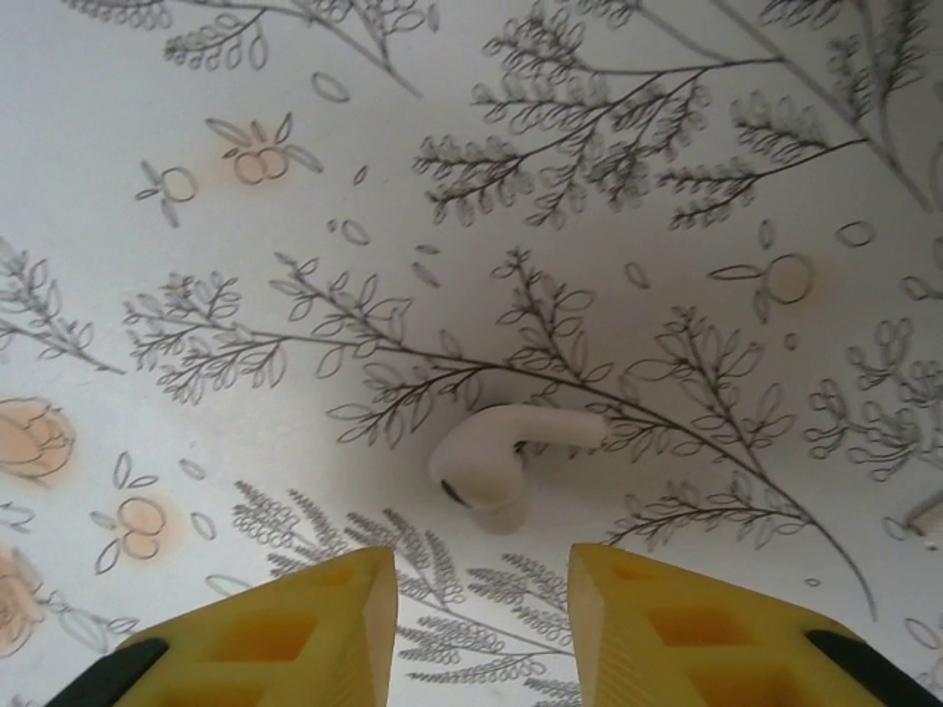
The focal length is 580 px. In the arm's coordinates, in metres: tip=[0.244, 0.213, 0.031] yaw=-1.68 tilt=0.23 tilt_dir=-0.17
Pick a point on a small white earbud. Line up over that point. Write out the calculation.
Small white earbud: pixel (476, 464)
Where the gripper would land: (479, 512)
Gap right in the picture ≈ 0.000 m
Gap up in the picture ≈ 0.013 m
Picture right, in the arm's axes = (cos(yaw), sin(yaw)) = (cos(-1.68), sin(-1.68)) = (-0.109, -0.994)
Picture up, in the arm's axes = (-sin(yaw), cos(yaw)) = (0.994, -0.109)
Move = gap right × picture right + gap up × picture up = 0.000 × (-0.109, -0.994) + 0.013 × (0.994, -0.109) = (0.013, -0.001) m
Goal = tip + move = (0.244, 0.213) + (0.013, -0.001) = (0.257, 0.212) m
Length of the move = √(0.013² + (-0.001)²) = 0.013 m
Lined up before moving (within 0.02 m)? 0.013 < 0.02, so yes
